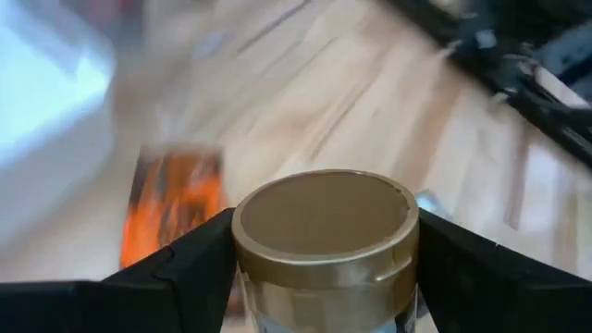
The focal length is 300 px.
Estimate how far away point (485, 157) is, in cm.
38.1
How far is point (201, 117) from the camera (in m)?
0.25
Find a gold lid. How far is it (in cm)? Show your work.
Location: (326, 231)
Edges: (232, 229), (417, 229)
Apparent size = 417 - 232 = 185 px
True size ≈ 5.2 cm
Distance from the camera = focal length × true size / apparent size = 300 × 5.2 / 185 = 8.4 cm
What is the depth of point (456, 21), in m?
0.45
